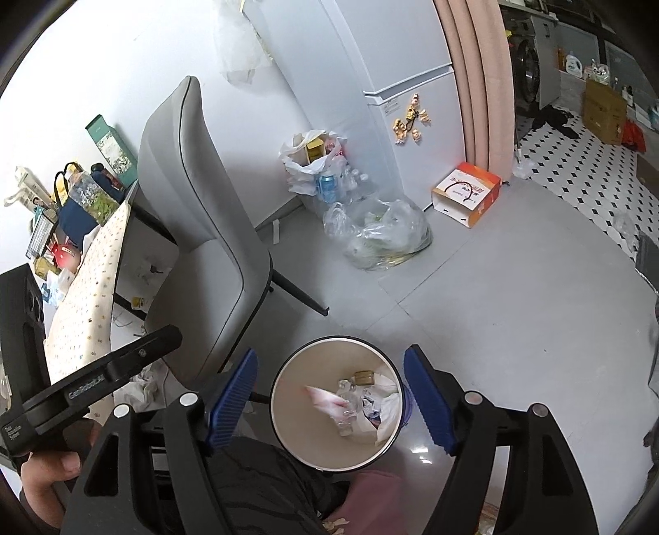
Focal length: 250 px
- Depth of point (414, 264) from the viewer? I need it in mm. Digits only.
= 931
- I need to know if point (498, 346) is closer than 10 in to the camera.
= Nope
